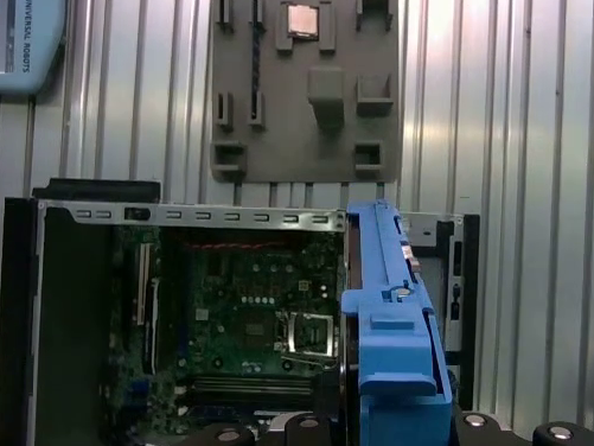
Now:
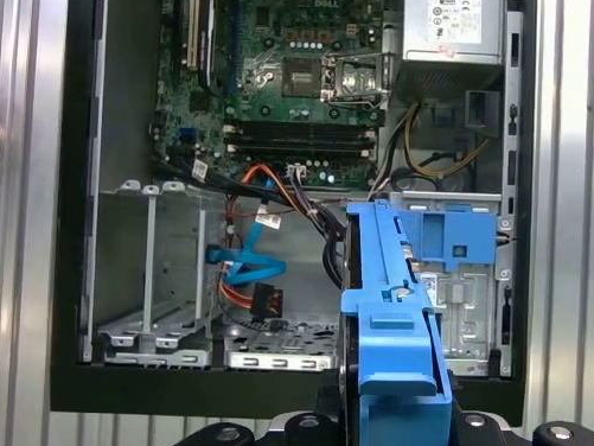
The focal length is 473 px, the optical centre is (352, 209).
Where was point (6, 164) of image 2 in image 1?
out of view
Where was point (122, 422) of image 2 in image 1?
out of view
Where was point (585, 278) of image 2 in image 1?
out of view
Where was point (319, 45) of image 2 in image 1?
[271, 300]
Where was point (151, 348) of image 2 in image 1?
out of view
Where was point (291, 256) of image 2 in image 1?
out of view
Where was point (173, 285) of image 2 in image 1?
out of view
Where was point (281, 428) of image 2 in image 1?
on the gripper
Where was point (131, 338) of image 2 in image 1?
out of view
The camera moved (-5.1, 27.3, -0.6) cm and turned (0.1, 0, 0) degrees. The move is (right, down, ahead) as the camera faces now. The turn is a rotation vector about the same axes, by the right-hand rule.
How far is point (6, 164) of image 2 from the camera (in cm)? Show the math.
Match in image 1: out of view, so can't triangulate
Estimated depth ≈ 52.5 cm
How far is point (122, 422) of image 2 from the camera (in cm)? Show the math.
Match in image 1: out of view, so can't triangulate
Estimated depth ≈ 52.3 cm
